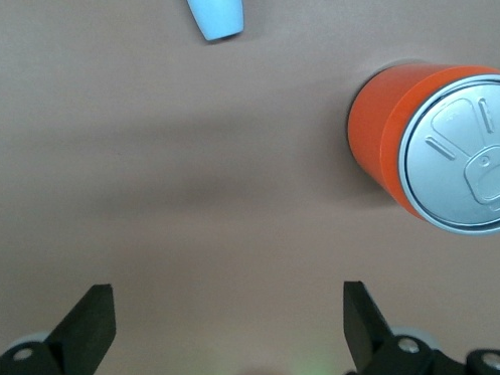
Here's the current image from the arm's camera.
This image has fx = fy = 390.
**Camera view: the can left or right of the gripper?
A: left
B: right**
B

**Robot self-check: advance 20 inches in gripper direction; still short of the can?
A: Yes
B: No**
B

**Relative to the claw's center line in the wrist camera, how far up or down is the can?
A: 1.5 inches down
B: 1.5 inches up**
B

